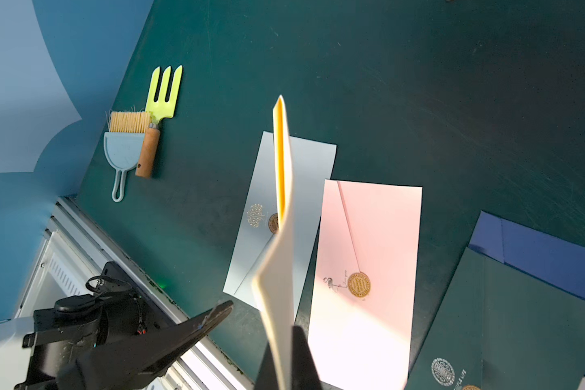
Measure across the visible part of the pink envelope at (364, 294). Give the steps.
Actual size: about 11.0 cm
Edges: (313, 290), (413, 298)
Apparent size = sqrt((413 - 313)^2 + (298 - 290)^2) = 100 px
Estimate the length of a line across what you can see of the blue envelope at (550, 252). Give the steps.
Actual size: about 3.8 cm
Edges: (539, 278), (557, 238)
Apparent size = sqrt((557 - 539)^2 + (278 - 238)^2) = 44 px
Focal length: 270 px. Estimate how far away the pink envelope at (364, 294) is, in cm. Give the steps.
Depth = focal length * actual size / apparent size = 270 * 11.0 / 100 = 29.7 cm
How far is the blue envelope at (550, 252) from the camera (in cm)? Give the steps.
Depth = focal length * actual size / apparent size = 270 * 3.8 / 44 = 23.3 cm
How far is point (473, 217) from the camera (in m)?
0.278
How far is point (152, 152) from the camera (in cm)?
46.7
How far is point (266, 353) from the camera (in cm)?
8.8
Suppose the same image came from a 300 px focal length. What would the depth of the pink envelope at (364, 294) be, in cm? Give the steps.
Depth = focal length * actual size / apparent size = 300 * 11.0 / 100 = 33.0 cm
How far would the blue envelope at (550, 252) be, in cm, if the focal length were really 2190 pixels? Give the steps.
Depth = focal length * actual size / apparent size = 2190 * 3.8 / 44 = 189.1 cm
